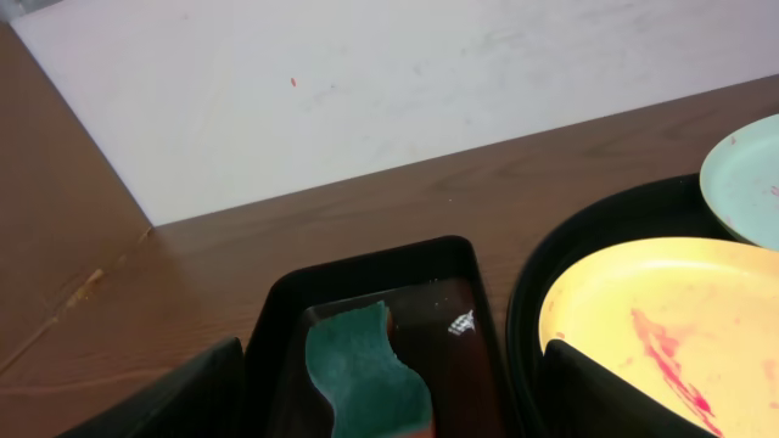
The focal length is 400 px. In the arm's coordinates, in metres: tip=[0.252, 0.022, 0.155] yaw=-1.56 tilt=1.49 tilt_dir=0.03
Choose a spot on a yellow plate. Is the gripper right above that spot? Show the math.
Yellow plate: at (663, 323)
Where the gripper would land: below the image
Offset right in the image ≈ 0.145 m
Offset up in the image ≈ 0.127 m
Image right, in the arm's axes = (cos(yaw), sin(yaw)) = (cos(-1.56), sin(-1.56)) = (0.011, -1.000)
Image up, in the arm's axes = (-sin(yaw), cos(yaw)) = (1.000, 0.011)
Move = offset right × image right + offset up × image up = 0.145 × (0.011, -1.000) + 0.127 × (1.000, 0.011) = (0.129, -0.144) m
New position = tip + move = (0.252, 0.022) + (0.129, -0.144) = (0.381, -0.122) m
Distance to move = √(0.129² + (-0.144)²) = 0.193 m
Lined up (within 0.02 m)? 0.193 ≥ 0.02, so no
